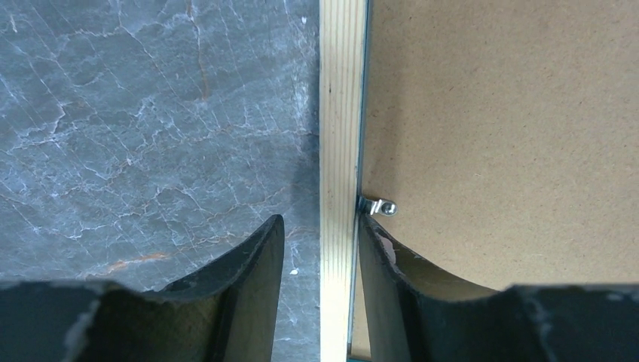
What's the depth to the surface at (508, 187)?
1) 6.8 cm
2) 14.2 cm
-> 2
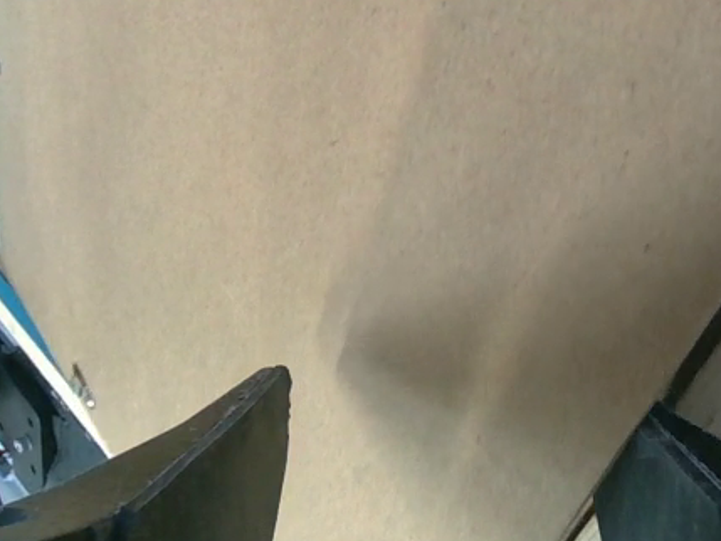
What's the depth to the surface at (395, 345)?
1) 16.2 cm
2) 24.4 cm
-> 1
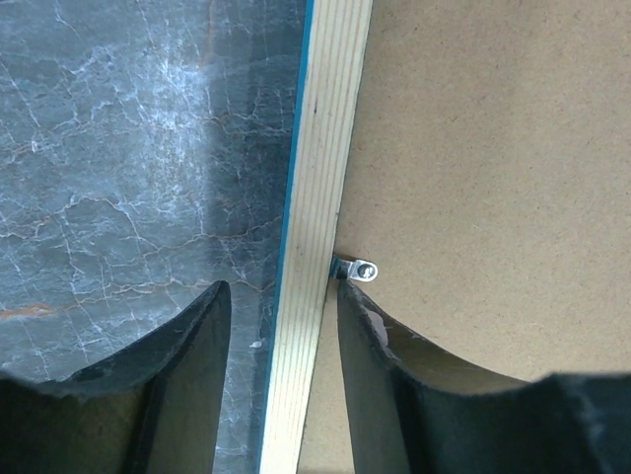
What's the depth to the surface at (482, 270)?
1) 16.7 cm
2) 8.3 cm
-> 1
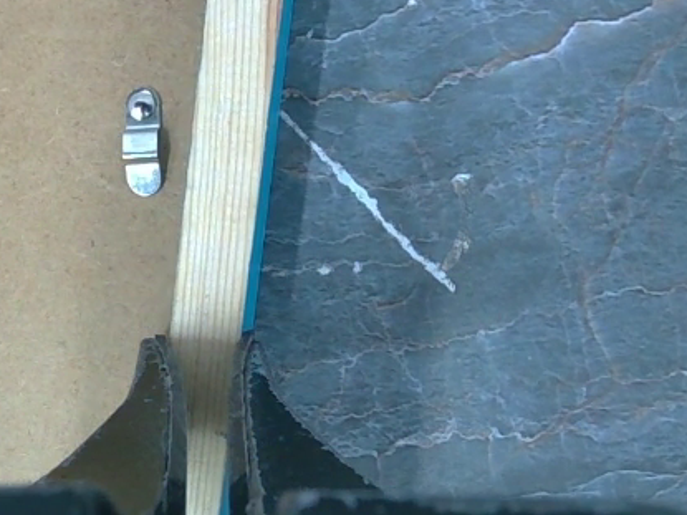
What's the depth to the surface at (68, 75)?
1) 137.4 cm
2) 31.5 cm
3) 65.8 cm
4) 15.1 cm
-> 4
